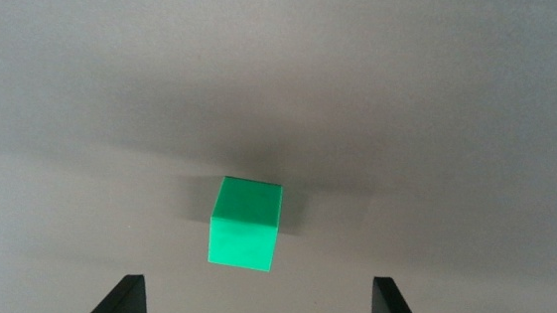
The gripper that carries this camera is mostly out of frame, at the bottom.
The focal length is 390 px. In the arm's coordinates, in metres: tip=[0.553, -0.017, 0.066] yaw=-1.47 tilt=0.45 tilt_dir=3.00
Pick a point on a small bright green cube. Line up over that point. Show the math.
Small bright green cube: pixel (244, 221)
Spot straight below the gripper: (271, 236)
Offset right in the picture ~ -0.013 m
Offset up in the picture ~ 0.007 m
Picture right, in the arm's axes = (cos(yaw), sin(yaw)) = (cos(-1.47), sin(-1.47)) = (0.101, -0.995)
Picture up, in the arm's axes = (-sin(yaw), cos(yaw)) = (0.995, 0.101)
Move = offset right * picture right + offset up * picture up = -0.013 * (0.101, -0.995) + 0.007 * (0.995, 0.101) = (0.006, 0.014) m
New position = tip + move = (0.553, -0.017) + (0.006, 0.014) = (0.559, -0.003) m
Distance to move = sqrt(0.006**2 + 0.014**2) = 0.015 m
Lined up before moving (within 0.02 m)? 0.015 < 0.02, so yes
